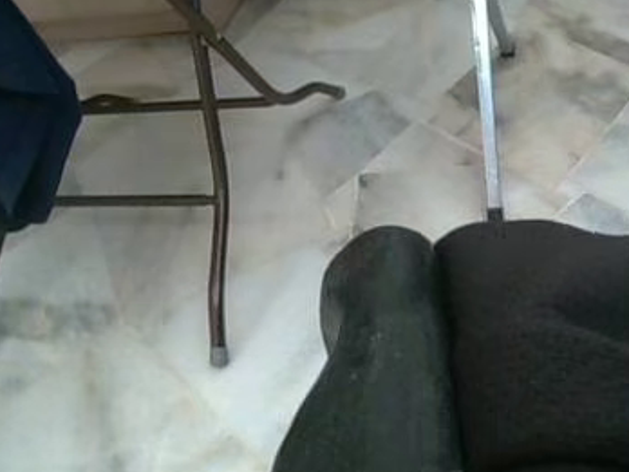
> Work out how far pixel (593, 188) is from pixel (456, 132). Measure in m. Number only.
0.26
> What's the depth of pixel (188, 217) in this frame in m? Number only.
1.22
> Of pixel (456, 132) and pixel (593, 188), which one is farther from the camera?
pixel (456, 132)
